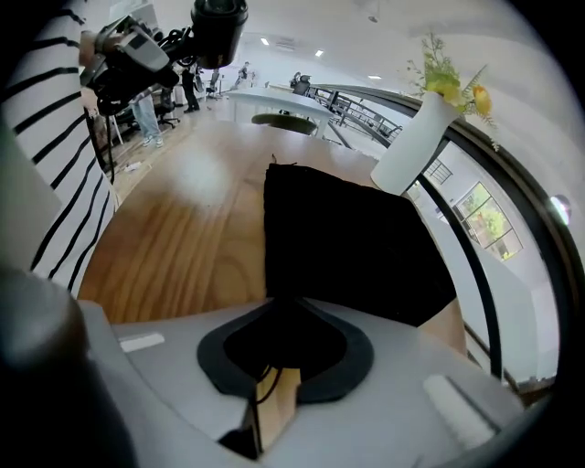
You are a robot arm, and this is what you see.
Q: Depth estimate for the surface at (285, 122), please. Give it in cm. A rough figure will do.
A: 96 cm
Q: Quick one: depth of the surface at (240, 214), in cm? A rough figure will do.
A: 17 cm
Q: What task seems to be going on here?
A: The gripper seems to be about to handle the black fabric item lying on the table, perhaps to fold or pick it up.
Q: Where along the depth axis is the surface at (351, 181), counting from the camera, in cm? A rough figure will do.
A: 27 cm
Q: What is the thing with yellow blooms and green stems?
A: It is a bunch of flowers with some greenery.
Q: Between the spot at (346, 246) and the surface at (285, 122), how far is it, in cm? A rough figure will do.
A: 120 cm
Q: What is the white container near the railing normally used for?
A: It is a vase, normally used for holding flowers.
